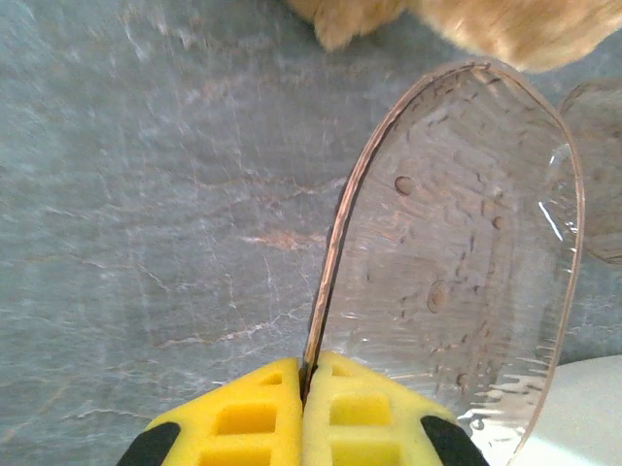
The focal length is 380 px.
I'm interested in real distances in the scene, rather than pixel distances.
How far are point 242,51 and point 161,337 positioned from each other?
164 mm

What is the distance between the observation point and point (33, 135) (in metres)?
0.183

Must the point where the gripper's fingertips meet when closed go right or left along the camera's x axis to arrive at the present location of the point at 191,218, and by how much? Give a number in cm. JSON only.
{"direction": "left", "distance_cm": 6.2}

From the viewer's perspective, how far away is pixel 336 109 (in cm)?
23.6

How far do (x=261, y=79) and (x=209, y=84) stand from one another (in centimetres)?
3.1

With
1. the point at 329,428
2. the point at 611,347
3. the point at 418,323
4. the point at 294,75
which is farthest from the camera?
the point at 611,347

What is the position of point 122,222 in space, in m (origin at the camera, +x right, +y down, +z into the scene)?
(-0.093, -0.006, 0.193)

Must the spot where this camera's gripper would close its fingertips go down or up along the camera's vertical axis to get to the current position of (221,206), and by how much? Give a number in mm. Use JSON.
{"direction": "up", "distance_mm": 50}

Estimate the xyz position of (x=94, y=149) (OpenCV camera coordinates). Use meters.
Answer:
(-0.106, -0.043, 0.191)

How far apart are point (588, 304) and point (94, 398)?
1.126ft

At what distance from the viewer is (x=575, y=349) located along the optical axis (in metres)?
0.288

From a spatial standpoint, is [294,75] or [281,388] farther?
[294,75]

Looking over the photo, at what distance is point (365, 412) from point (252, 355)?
0.485 feet

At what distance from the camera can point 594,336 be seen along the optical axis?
0.970ft

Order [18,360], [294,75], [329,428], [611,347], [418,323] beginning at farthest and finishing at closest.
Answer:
1. [611,347]
2. [294,75]
3. [18,360]
4. [418,323]
5. [329,428]

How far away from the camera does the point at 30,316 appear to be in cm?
17.7

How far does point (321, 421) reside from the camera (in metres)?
0.062

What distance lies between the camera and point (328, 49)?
23.2 cm

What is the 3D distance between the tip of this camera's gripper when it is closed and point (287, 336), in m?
0.126

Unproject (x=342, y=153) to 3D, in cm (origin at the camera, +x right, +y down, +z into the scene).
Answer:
(2.2, -4.9, 23.5)

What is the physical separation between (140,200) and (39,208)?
4.5cm

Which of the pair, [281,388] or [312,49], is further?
[312,49]

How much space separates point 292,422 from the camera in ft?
0.204

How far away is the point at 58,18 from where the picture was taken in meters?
0.189

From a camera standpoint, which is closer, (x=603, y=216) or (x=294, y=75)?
(x=294, y=75)

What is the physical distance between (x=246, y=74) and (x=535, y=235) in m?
0.170

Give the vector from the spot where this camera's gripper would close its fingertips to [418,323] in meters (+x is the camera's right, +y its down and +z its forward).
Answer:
(0.036, -0.005, 0.034)
